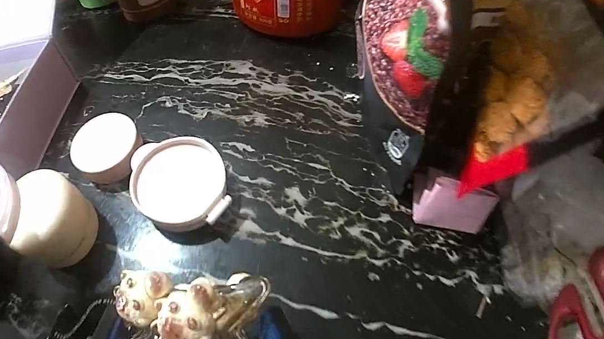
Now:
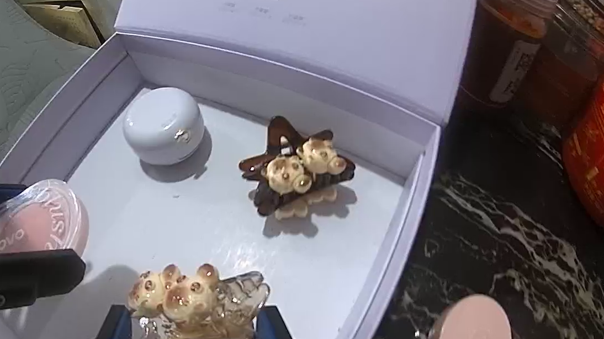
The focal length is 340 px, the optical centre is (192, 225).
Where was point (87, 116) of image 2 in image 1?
out of view
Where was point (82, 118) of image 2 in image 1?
out of view
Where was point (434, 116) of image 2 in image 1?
[45, 36]
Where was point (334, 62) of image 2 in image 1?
[1, 39]
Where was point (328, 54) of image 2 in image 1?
out of view
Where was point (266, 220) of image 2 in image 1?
out of view
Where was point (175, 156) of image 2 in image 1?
out of view
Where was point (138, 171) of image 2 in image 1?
out of view
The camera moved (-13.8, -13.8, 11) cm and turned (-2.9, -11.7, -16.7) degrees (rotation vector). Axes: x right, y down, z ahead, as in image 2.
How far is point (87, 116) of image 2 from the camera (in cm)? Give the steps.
In image 1: out of view, so can't triangulate
Estimated depth ≈ 23.4 cm
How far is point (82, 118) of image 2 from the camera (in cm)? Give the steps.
In image 1: out of view, so can't triangulate
Estimated depth ≈ 23.3 cm
